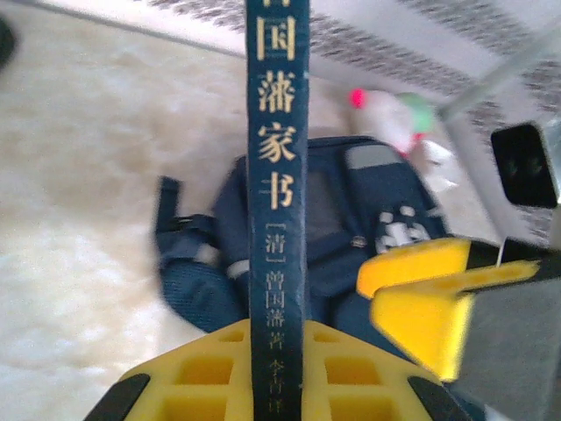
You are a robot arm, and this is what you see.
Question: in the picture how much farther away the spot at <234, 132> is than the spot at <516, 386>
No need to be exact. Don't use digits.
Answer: thirty-five centimetres

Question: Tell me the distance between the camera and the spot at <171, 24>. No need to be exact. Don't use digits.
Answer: forty-eight centimetres

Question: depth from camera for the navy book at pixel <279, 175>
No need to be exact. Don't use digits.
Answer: five centimetres

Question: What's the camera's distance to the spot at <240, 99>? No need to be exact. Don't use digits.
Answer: fifty-one centimetres

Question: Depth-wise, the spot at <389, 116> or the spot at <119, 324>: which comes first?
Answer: the spot at <119, 324>

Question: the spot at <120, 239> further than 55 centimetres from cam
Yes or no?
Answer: no

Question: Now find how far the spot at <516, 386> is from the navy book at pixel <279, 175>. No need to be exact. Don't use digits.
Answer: thirteen centimetres

